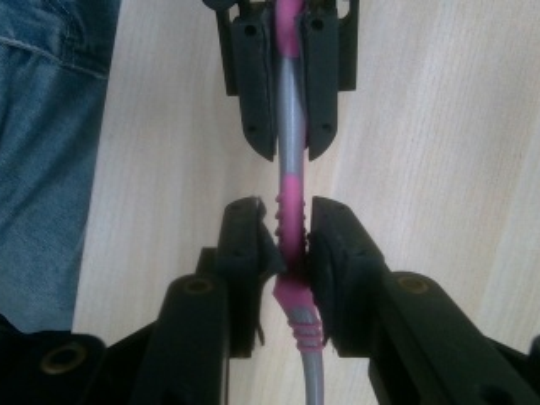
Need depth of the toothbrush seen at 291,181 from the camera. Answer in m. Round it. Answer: Around 0.09 m.
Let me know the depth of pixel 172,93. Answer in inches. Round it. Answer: Around 6 in.
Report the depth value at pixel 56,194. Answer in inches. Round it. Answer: Around 9 in.
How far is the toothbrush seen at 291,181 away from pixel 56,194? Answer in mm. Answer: Around 198 mm.
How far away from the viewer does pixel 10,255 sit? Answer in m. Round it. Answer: Around 0.22 m.
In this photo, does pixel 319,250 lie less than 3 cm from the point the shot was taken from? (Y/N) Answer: N.
